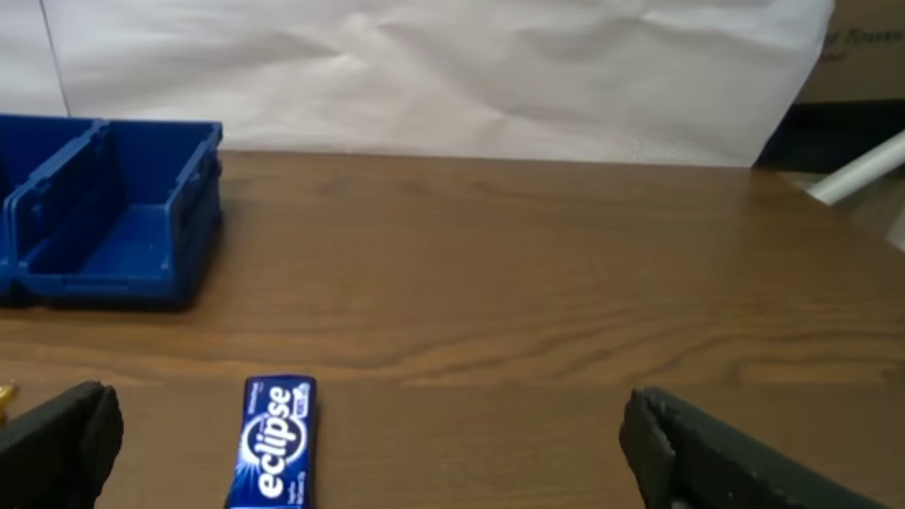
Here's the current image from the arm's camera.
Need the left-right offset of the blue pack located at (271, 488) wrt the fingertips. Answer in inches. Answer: Around 1.9 in left.
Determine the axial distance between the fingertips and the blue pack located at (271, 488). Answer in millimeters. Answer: Around 82 mm forward.
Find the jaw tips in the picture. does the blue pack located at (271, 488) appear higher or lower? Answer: In the picture, the blue pack located at (271, 488) appears lower than the jaw tips.
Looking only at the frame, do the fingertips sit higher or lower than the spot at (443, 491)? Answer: The fingertips are higher in the frame.
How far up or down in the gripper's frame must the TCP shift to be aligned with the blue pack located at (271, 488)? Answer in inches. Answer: Shift 5.7 in down.
